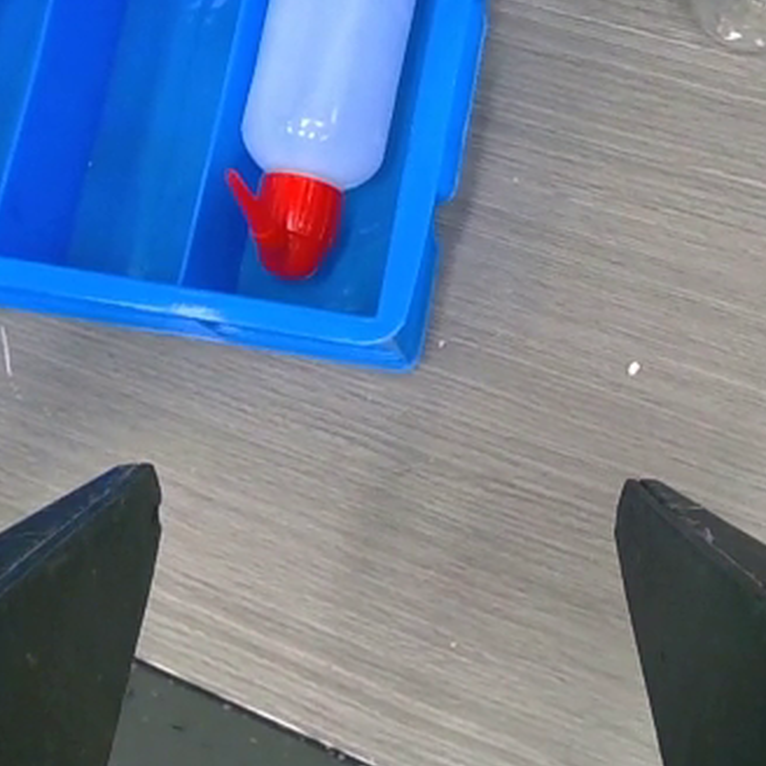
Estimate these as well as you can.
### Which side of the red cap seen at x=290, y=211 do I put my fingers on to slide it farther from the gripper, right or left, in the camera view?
right

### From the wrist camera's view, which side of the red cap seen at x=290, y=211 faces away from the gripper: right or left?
left

